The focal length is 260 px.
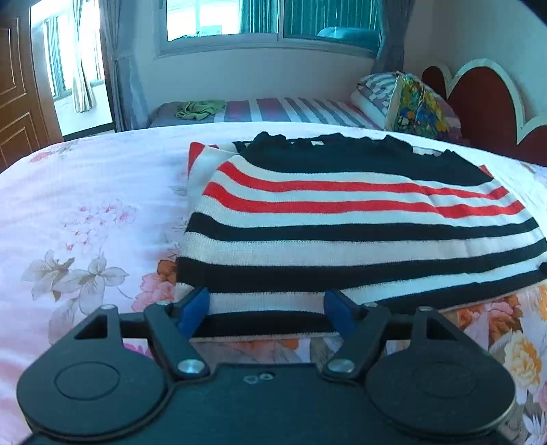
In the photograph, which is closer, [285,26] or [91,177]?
[91,177]

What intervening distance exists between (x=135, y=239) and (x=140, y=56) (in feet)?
5.767

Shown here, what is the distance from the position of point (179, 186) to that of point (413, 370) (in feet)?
0.844

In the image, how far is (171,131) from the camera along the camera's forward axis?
392 mm

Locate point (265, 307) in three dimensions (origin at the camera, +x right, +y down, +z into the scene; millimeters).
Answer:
(-1, 45, 149)

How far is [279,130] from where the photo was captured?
0.385 metres

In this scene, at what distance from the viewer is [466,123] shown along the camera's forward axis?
1.129 meters

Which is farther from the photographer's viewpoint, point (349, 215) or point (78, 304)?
point (349, 215)

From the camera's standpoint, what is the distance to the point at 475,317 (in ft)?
0.461

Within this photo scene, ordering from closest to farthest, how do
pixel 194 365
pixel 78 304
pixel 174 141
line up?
pixel 194 365 < pixel 78 304 < pixel 174 141

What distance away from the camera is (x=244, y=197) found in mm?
215

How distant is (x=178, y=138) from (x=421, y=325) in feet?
1.301

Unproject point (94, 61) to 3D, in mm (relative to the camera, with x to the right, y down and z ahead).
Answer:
(-2021, -2023, 1937)

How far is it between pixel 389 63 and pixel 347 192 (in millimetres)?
1892

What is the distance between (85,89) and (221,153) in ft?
11.046

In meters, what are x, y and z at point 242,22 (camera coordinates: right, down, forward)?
(-0.172, -1.509, 1.333)

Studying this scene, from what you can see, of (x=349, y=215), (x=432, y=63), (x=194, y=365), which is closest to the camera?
(x=194, y=365)

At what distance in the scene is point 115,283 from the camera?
0.165 meters

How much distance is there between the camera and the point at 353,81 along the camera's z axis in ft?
5.138

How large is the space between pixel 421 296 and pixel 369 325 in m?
0.098

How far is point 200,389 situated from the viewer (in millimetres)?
54

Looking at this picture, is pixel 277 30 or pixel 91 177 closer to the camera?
pixel 91 177

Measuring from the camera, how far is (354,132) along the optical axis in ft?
1.311
